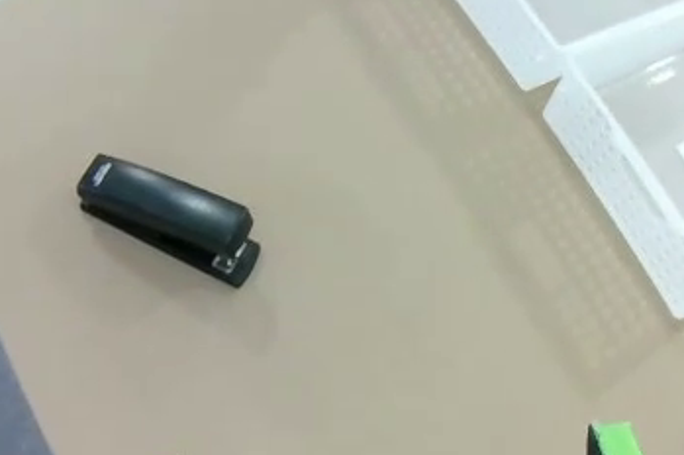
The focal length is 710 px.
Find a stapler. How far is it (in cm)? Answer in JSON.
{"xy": [171, 218], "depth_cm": 40.2}
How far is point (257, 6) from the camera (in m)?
0.529
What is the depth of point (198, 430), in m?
0.419
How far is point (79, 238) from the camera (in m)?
0.446
